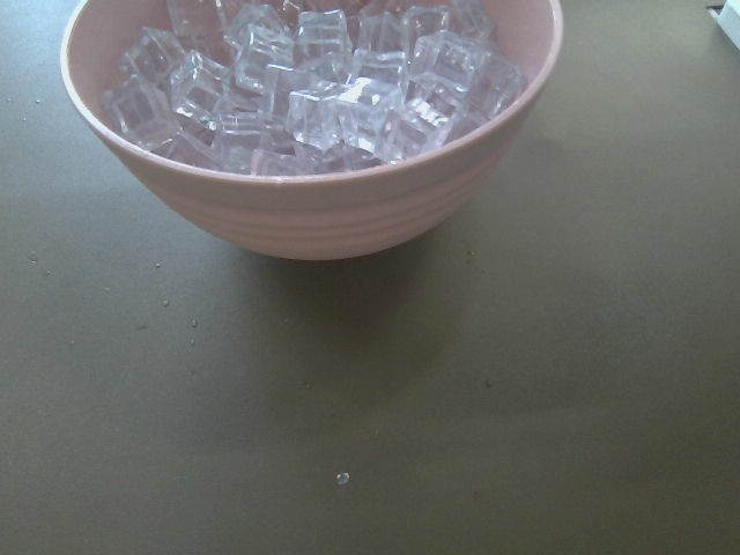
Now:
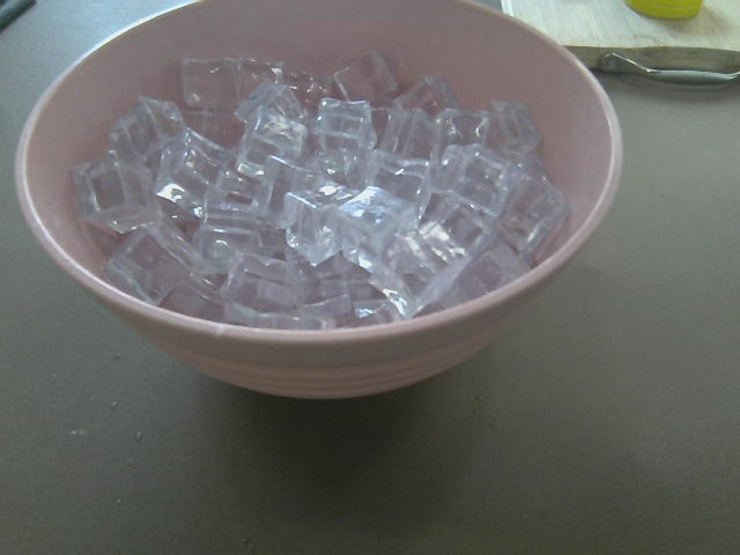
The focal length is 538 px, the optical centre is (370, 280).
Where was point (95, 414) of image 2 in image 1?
[151, 312]
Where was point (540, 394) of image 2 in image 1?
[519, 242]
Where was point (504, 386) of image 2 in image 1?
[489, 241]
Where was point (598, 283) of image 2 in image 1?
[555, 151]
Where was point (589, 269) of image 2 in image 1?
[546, 141]
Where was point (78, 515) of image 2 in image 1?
[159, 387]
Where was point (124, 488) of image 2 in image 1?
[193, 362]
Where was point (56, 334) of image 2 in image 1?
[97, 257]
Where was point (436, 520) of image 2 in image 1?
[451, 344]
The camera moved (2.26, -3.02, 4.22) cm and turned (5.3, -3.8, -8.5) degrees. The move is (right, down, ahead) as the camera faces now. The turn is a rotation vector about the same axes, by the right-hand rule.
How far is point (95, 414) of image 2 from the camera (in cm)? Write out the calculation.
Match in image 1: (151, 312)
Lens distortion: small
With the camera's turn undone = (151, 312) rotated by (-5.3, 3.8, 8.5) degrees = (184, 331)
Disparity in x = 184 - 95 = 89 px
Pixels from centre = 184 - 370 = -186 px
Depth = (focal length * move right - pixels from centre * move ahead) / disparity = (538 * 2.26 - (-186) * 4.22) / 89 = (1215.88 - (-784.92)) / 89 = 2000.8 / 89 = 22.5 cm
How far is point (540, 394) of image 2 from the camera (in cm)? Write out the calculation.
Match in image 1: (519, 242)
Lens distortion: small
With the camera's turn undone = (519, 242) rotated by (-5.3, 3.8, 8.5) degrees = (558, 317)
Disparity in y = 317 - 394 = -77 px
Pixels from centre = 317 - 280 = 37 px
Depth = (focal length * move down - pixels from centre * move ahead) / disparity = (538 * (-3.02) - 37 * 4.22) / (-77) = (-1624.76 - 156.14) / (-77) = -1780.9 / (-77) = 23.1 cm
